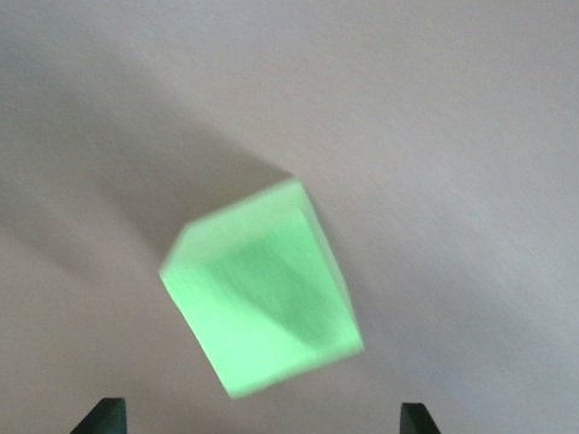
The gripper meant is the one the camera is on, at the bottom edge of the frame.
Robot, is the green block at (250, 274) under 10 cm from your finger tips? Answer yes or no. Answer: Yes
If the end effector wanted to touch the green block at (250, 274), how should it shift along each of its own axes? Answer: Left: 0.5 cm, up: 5.3 cm and forward: 0.5 cm
